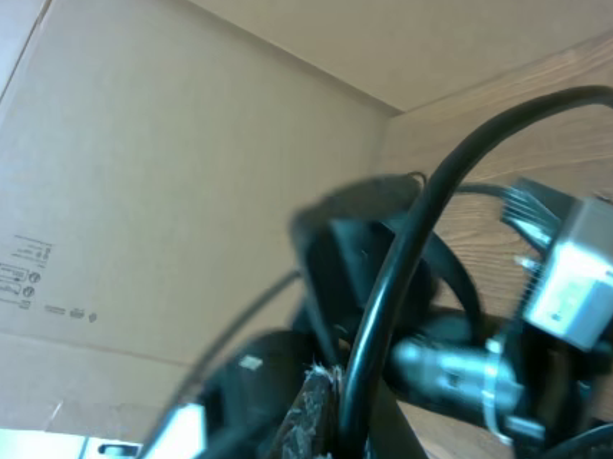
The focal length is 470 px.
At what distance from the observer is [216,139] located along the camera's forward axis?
2.960ft

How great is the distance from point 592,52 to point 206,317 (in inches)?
29.25

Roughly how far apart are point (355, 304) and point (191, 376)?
0.724 meters

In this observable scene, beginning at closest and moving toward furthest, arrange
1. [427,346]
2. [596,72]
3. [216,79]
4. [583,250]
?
[583,250] < [427,346] < [596,72] < [216,79]

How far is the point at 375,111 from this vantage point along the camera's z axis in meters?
1.026

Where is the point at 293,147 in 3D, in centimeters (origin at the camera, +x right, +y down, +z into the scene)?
(-2.3, -16.9, 96.1)

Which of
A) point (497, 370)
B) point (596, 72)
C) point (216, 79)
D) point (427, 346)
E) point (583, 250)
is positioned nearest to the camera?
point (583, 250)

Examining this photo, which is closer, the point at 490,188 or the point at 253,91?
the point at 490,188

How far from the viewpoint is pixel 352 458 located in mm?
74

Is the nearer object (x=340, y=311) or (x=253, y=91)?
(x=340, y=311)

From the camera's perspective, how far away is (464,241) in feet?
2.135

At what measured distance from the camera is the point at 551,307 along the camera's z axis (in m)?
0.164

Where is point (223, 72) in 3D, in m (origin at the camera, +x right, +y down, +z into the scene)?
(-0.156, -0.301, 0.907)

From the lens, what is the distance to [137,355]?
32.88 inches

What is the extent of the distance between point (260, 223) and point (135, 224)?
0.223m

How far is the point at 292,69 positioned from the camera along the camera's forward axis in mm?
956

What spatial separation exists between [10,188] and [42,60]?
0.215 m

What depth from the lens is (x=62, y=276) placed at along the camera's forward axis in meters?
0.796

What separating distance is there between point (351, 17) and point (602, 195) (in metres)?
0.441

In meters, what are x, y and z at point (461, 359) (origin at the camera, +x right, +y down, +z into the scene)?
(0.072, 0.060, 0.210)

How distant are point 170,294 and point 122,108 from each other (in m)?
0.337

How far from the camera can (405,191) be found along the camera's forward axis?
21.9 cm

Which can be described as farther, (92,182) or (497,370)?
(92,182)
